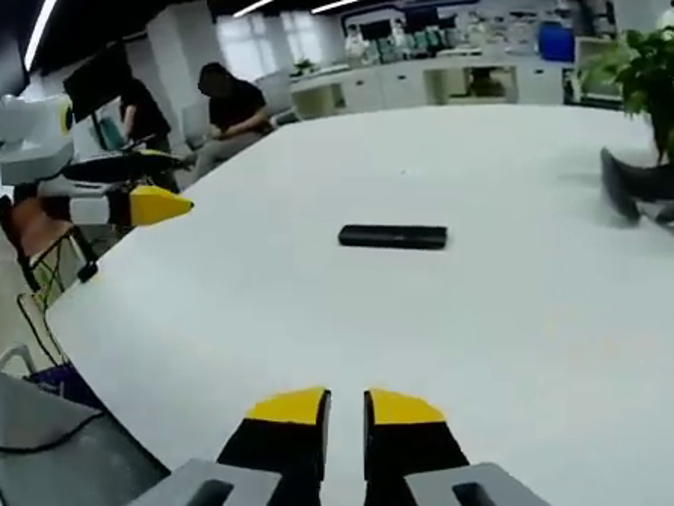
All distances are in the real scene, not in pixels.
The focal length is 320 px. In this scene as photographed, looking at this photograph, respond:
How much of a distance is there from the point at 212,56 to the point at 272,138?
3.079 meters

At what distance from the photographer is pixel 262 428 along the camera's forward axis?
2.91 inches

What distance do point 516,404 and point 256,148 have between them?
109.8 cm

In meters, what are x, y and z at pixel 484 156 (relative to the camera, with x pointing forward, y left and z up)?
(0.577, -0.299, 0.194)

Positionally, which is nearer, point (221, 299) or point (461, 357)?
point (461, 357)

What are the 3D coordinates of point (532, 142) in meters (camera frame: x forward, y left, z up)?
(0.583, -0.437, 0.241)

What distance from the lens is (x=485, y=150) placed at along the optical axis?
1.962 feet

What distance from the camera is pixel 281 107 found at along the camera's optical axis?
85.05 inches

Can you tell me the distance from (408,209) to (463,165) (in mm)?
183

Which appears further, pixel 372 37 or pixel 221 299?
pixel 372 37

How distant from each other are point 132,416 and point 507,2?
556.5 centimetres

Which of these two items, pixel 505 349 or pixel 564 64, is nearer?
pixel 505 349

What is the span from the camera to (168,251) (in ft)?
1.922

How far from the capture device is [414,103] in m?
2.353

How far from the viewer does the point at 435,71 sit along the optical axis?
2516mm

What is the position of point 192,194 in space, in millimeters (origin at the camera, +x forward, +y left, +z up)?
(849, 420, 167)

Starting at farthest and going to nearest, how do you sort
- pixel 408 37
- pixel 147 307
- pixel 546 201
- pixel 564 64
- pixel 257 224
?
pixel 408 37, pixel 564 64, pixel 257 224, pixel 147 307, pixel 546 201

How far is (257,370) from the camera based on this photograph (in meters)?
0.306

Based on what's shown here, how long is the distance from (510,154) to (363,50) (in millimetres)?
4779

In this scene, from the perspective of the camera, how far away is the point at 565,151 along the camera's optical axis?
514 mm

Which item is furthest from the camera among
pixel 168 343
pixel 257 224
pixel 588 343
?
pixel 257 224

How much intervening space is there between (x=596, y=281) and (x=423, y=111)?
87.0cm

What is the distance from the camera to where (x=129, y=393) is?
0.304 m
